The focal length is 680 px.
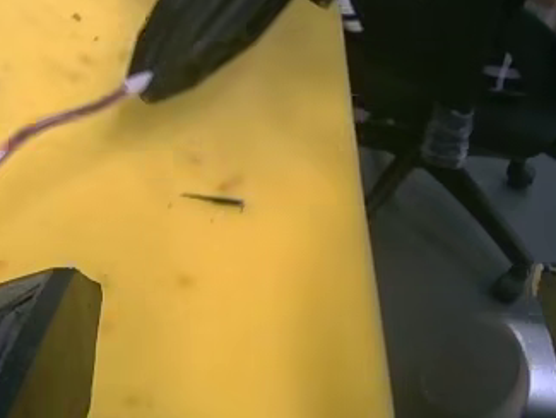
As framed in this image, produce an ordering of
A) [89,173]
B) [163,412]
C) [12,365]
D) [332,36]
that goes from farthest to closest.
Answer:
1. [332,36]
2. [89,173]
3. [163,412]
4. [12,365]

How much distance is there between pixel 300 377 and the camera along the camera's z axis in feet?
0.606

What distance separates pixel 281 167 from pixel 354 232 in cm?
3.9

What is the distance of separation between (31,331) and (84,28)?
251 millimetres

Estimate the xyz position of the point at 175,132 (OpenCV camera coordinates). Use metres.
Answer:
(-0.039, -0.028, 0.253)

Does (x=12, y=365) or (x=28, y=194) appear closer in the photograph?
(x=12, y=365)

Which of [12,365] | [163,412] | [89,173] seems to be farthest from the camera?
[89,173]

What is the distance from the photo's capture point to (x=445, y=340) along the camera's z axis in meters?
0.400

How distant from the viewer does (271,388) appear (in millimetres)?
181

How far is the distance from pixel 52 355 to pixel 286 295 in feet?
0.439

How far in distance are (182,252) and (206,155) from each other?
0.049m

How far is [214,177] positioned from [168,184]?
0.055ft

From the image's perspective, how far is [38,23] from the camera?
0.294m

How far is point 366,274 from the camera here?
0.711 feet

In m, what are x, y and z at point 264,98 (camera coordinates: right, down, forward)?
(-0.006, -0.045, 0.278)

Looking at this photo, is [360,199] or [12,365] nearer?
[12,365]

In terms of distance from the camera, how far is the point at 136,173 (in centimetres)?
23.3

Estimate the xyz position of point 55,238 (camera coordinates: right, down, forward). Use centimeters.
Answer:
(-6.9, 0.9, 20.7)

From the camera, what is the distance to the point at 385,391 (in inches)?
7.33

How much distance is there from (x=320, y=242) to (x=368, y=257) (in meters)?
0.016

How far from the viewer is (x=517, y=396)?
14.08 inches

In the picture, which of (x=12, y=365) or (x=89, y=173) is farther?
(x=89, y=173)

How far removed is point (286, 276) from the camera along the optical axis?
0.211 meters
